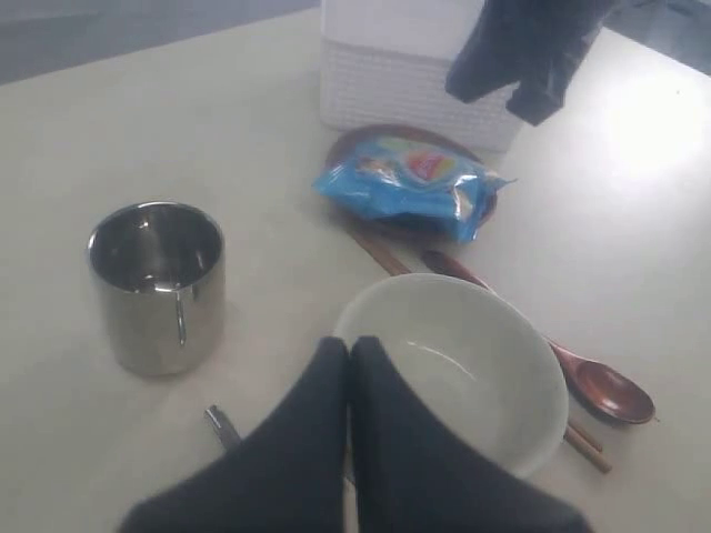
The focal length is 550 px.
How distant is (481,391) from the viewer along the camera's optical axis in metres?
0.352

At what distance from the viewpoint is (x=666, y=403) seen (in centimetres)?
38.7

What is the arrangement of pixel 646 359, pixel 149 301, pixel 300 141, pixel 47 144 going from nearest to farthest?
pixel 149 301 → pixel 646 359 → pixel 47 144 → pixel 300 141

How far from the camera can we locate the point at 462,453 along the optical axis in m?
0.070

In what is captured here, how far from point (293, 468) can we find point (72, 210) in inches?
16.97

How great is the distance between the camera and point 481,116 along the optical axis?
542 mm

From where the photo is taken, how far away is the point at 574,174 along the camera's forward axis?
58.3cm

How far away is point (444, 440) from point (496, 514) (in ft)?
0.070

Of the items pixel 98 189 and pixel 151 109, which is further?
pixel 151 109

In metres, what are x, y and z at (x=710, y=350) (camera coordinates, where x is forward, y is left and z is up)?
(0.430, -0.278, -0.085)

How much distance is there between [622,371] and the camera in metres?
0.402

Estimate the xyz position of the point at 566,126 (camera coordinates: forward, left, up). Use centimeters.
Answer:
(66.0, -25.5, 13.9)

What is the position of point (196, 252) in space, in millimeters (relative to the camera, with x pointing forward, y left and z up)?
(353, 101, -7)

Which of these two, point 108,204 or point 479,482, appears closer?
point 479,482

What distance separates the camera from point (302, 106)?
604mm

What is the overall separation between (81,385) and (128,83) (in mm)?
364

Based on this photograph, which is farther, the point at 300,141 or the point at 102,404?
the point at 300,141

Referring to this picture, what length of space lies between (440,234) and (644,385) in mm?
181

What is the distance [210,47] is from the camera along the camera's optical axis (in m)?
0.670

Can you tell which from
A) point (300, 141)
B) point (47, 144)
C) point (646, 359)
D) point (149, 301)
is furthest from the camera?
point (300, 141)

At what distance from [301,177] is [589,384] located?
0.296m

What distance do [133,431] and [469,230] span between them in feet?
0.884

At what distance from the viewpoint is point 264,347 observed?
371mm
